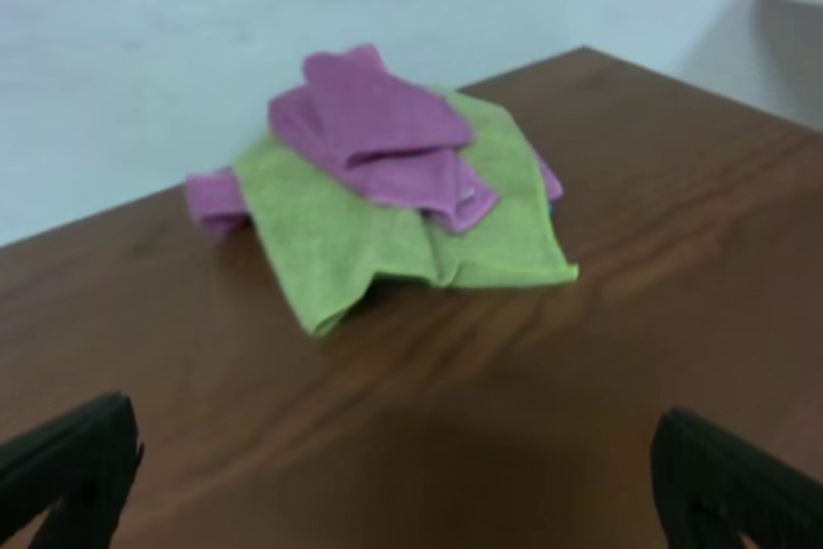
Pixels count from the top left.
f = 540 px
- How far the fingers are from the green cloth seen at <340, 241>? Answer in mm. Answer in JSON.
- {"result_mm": 271}
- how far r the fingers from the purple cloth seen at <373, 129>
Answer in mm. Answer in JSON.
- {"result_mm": 298}
